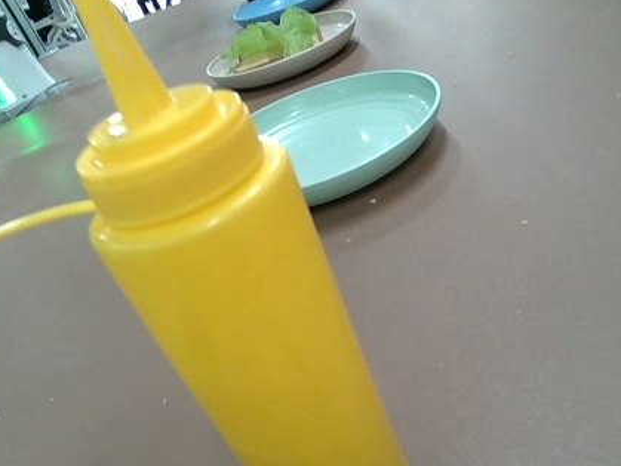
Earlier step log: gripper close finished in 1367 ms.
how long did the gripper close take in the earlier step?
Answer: The gripper close took 1367 ms.
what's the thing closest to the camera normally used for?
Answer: It's normally used for squeezing out sauces or condiments such as mustard.
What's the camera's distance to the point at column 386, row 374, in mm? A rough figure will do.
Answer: 246
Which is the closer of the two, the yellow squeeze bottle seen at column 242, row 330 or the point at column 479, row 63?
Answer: yellow squeeze bottle seen at column 242, row 330
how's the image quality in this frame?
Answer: Bright but a bit soft and blurry.
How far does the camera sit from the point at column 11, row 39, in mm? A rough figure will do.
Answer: 1126
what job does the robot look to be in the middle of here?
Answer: It looks like a food prep task, probably adding sauce while making a sandwich.
